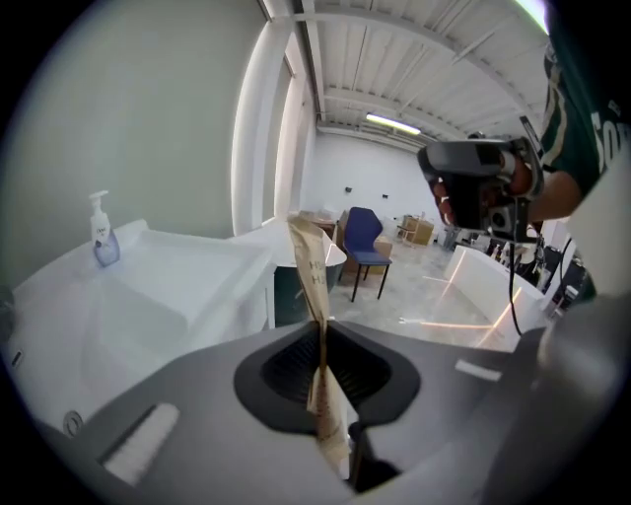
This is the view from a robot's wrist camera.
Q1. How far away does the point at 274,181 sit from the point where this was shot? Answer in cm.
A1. 186 cm

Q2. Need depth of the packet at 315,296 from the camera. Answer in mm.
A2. 105 mm

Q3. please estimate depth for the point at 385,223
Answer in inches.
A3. 130 in

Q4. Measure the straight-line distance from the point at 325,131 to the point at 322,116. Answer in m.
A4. 0.39 m

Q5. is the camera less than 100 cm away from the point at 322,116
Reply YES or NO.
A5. NO

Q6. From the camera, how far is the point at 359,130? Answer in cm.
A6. 298 cm

